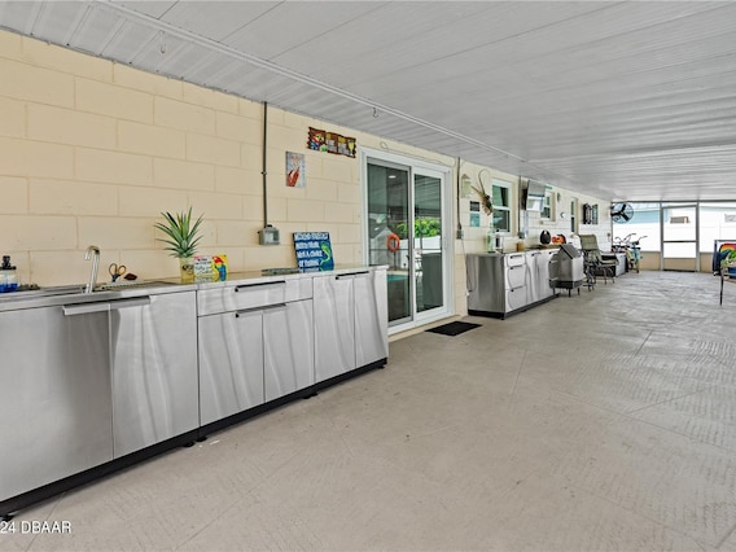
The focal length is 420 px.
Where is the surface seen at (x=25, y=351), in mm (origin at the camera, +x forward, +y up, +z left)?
(1999, -352, 1589)

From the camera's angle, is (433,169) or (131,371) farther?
(433,169)

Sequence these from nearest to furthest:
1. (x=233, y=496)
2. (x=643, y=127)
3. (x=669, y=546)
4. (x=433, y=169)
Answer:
(x=669, y=546) < (x=233, y=496) < (x=643, y=127) < (x=433, y=169)

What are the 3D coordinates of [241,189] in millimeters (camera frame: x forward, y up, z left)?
(3535, 723, 1054)

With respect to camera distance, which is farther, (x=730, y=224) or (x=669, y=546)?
(x=730, y=224)

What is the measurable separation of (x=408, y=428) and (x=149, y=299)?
176 centimetres

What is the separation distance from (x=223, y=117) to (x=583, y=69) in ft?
9.17

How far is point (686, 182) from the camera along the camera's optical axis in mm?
9166

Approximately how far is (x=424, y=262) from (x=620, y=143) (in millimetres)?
3048

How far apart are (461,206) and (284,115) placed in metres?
3.36

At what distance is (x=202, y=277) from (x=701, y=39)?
356cm

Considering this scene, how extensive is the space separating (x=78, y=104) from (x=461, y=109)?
121 inches

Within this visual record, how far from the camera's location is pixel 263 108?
12.0 feet

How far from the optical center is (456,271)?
6308 millimetres

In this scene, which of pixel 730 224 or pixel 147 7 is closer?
pixel 147 7

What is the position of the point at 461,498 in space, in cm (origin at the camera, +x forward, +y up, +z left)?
(197, -106, -45)

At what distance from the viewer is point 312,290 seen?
131 inches

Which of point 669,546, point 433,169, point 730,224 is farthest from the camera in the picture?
point 730,224

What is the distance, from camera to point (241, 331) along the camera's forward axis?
111 inches

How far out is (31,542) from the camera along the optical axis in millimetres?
1811

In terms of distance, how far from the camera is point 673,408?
2885mm

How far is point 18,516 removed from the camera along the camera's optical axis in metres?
2.00

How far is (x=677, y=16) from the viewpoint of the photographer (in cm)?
228
